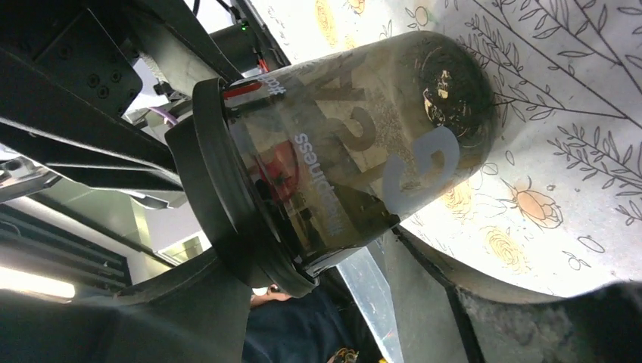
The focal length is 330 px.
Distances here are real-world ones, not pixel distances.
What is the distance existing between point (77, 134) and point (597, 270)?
183 mm

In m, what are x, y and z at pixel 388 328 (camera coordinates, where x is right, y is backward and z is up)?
(0.107, -0.545, -0.240)

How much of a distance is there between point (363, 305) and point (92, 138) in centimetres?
68.0

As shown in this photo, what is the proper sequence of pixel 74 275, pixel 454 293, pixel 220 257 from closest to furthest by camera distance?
pixel 454 293 < pixel 220 257 < pixel 74 275

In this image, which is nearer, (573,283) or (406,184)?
(406,184)

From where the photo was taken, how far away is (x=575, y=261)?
12.0cm

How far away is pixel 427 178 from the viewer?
0.108 m

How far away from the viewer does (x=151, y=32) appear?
0.132m

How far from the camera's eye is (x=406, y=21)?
14.9 cm

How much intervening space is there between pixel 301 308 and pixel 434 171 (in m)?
0.991

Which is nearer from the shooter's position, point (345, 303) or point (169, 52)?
point (169, 52)

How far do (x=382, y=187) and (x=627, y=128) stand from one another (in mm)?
66

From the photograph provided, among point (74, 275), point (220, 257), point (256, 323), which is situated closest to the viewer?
point (220, 257)

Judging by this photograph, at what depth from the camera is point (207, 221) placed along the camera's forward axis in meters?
0.091

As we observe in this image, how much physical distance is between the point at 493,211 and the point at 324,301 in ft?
3.069

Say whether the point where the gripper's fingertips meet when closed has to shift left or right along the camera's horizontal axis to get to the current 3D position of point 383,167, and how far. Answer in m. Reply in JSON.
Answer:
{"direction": "right", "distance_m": 0.019}

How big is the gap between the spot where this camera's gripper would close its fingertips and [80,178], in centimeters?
11.4

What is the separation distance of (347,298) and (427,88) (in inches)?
39.86

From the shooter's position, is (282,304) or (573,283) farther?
(282,304)

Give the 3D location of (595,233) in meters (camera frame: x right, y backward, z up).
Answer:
(0.090, -0.107, -0.016)

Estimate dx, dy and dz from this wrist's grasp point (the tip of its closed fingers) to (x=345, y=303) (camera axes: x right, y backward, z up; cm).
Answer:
(6.9, -88.5, -35.6)

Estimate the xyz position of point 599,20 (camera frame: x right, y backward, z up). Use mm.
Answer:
(68, -80, 41)

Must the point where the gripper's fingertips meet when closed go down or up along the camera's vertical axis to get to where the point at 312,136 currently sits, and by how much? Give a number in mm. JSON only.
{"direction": "up", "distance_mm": 32}

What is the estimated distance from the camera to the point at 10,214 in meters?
2.694

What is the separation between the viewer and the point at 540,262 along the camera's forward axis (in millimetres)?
138

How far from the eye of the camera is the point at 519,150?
122 millimetres

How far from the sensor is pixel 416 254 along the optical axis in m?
0.098
